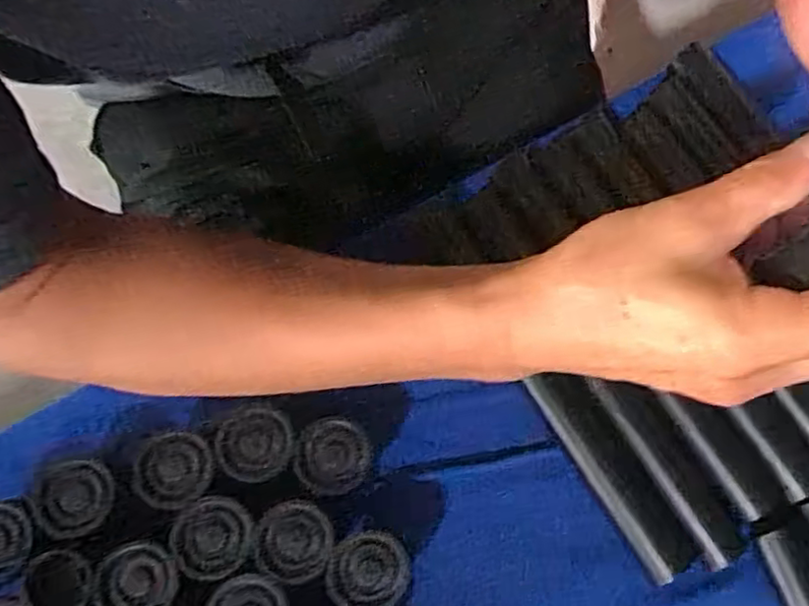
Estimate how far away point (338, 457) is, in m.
0.293
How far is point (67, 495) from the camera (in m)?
0.278
